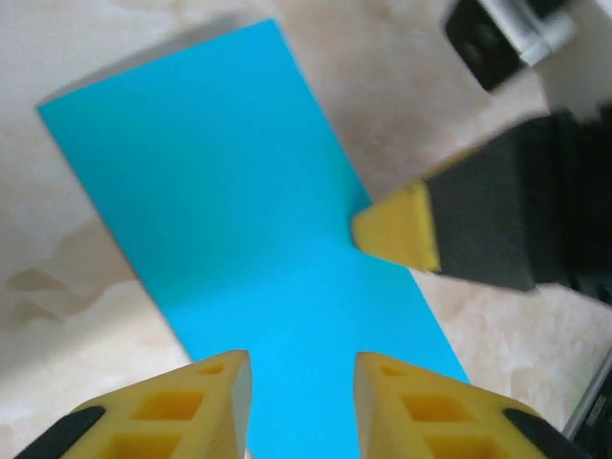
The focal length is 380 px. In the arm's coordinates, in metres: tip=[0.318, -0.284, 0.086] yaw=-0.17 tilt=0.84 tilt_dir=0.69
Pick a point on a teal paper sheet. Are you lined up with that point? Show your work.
Teal paper sheet: at (205, 153)
Where the gripper would land if it went straight down: (201, 338)
Error right in the image ≈ -0.004 m
Error up in the image ≈ 0.073 m
Image right, in the arm's axes = (cos(yaw), sin(yaw)) = (cos(-0.17), sin(-0.17)) = (0.986, -0.169)
Image up, in the arm's axes = (-sin(yaw), cos(yaw)) = (0.169, 0.986)
Move = error right × image right + error up × image up = -0.004 × (0.986, -0.169) + 0.073 × (0.169, 0.986) = (0.008, 0.073) m
Target = tip + move = (0.318, -0.284) + (0.008, 0.073) = (0.326, -0.211) m
Length of the move = √(0.008² + 0.073²) = 0.073 m
Lined up (within 0.02 m)? 0.073 ≥ 0.02, so no
